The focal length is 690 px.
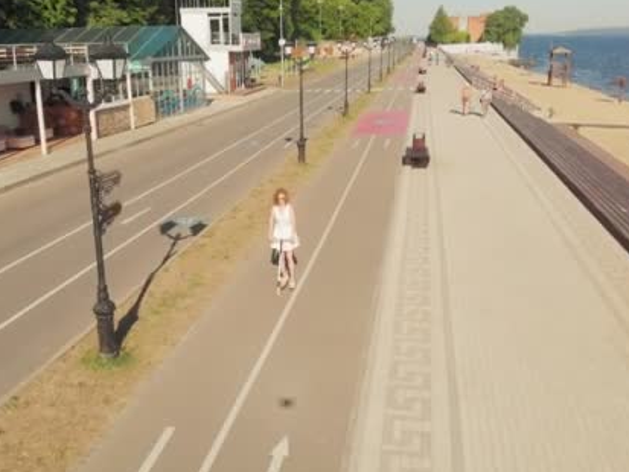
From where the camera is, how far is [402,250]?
51.6 ft

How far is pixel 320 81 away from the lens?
226 feet

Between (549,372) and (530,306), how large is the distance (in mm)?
2554

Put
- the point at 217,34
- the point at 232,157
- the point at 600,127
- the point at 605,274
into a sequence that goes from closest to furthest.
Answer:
the point at 605,274
the point at 232,157
the point at 600,127
the point at 217,34

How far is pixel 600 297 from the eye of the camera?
13.1 meters

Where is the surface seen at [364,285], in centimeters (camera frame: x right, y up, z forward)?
(98, -97, 1356)

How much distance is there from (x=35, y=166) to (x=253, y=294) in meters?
16.2

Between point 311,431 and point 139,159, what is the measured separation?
70.4ft

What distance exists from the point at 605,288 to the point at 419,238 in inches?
176

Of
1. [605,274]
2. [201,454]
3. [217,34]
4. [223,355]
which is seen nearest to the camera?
[201,454]

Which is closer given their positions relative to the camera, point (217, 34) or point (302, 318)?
point (302, 318)

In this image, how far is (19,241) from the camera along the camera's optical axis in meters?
16.9

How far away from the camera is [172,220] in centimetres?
1850

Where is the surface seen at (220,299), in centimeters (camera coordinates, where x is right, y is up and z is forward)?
(-178, -119, 1292)

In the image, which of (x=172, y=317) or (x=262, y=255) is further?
(x=262, y=255)

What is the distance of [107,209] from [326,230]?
686 cm

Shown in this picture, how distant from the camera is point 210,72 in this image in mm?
55200

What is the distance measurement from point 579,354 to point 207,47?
49.2 m

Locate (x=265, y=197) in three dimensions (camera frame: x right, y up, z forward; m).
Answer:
(-1.51, 1.20, 21.16)

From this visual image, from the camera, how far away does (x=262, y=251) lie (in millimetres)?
15718

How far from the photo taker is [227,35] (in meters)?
55.4

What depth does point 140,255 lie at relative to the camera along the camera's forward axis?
1579 centimetres

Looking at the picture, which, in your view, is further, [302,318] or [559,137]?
[559,137]
